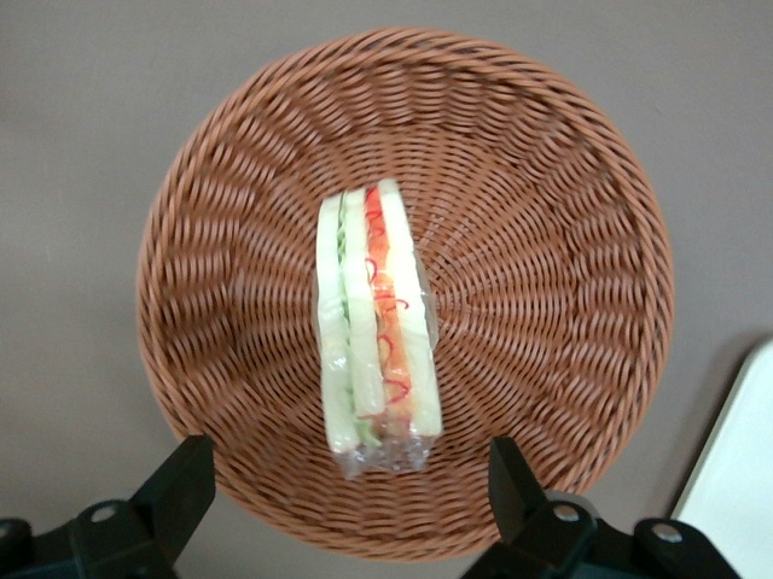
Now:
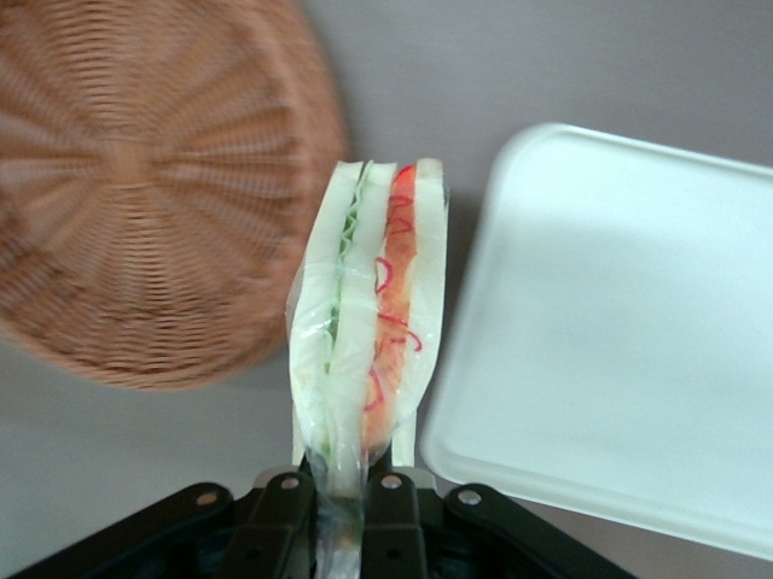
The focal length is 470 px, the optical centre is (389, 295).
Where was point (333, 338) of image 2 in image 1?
moved
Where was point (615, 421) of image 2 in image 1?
out of view
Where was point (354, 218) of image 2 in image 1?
moved
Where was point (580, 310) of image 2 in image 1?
out of view
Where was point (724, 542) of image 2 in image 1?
out of view
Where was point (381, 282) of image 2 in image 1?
moved
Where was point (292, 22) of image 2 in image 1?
[660, 225]
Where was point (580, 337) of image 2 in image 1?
out of view
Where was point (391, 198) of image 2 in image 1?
moved
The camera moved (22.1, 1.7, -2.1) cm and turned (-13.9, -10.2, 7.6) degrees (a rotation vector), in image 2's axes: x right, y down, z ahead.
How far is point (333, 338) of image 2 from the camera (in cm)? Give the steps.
In image 1: it moved, so can't triangulate
Depth ≈ 13.7 cm
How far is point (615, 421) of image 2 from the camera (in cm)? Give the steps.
In image 1: out of view, so can't triangulate
Depth ≈ 33.6 cm
